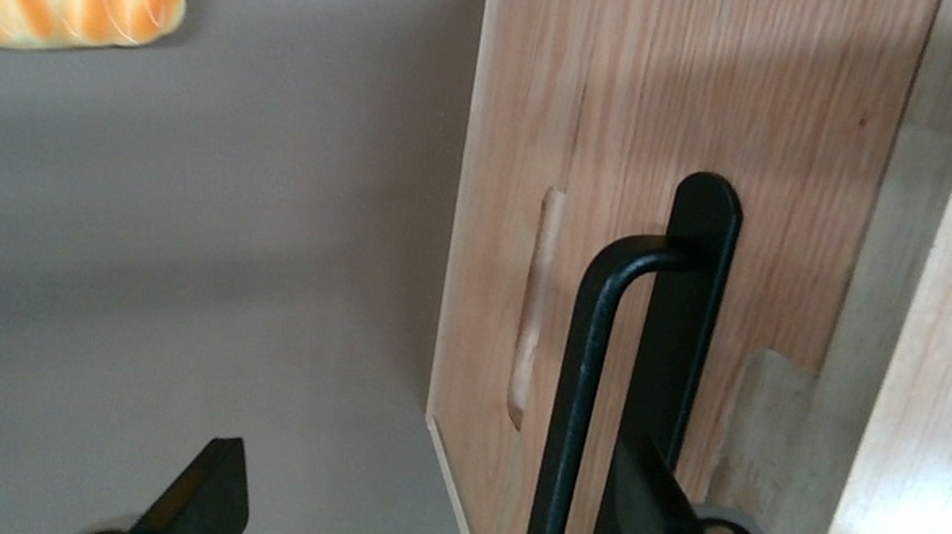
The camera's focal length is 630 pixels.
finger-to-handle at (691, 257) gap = 8.5 centimeters.
